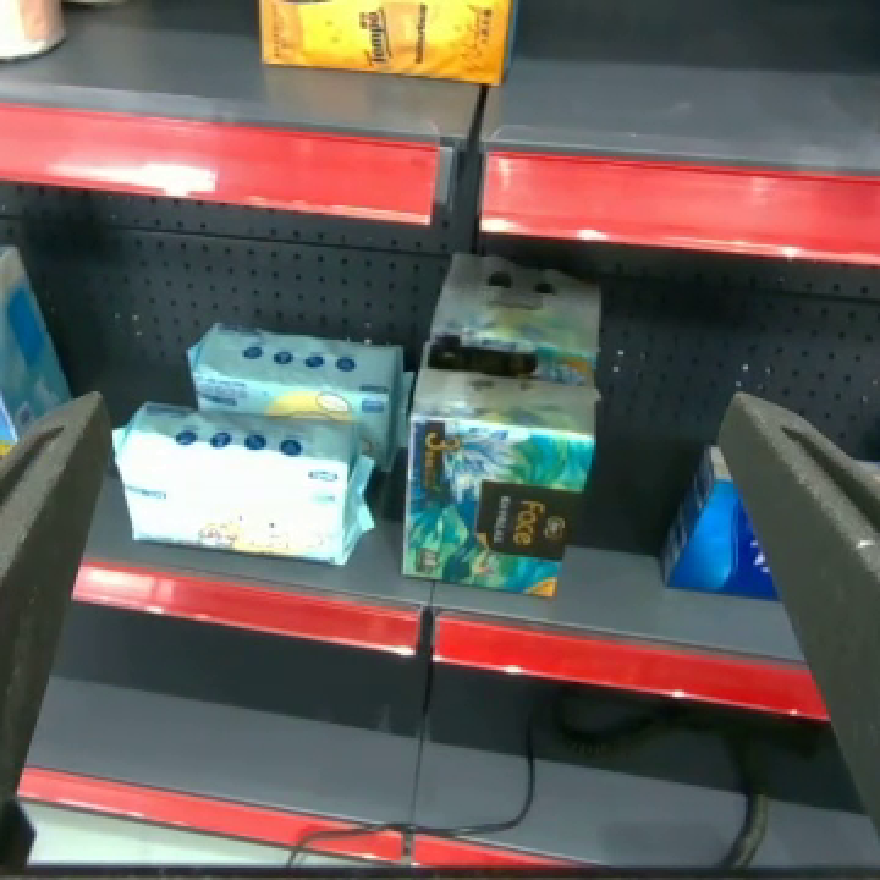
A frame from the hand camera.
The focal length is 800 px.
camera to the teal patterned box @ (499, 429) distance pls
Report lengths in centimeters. 57.6
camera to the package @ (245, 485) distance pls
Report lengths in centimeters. 67.0
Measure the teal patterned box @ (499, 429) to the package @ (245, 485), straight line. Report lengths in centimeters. 22.2
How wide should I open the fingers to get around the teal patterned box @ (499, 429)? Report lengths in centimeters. 12.9
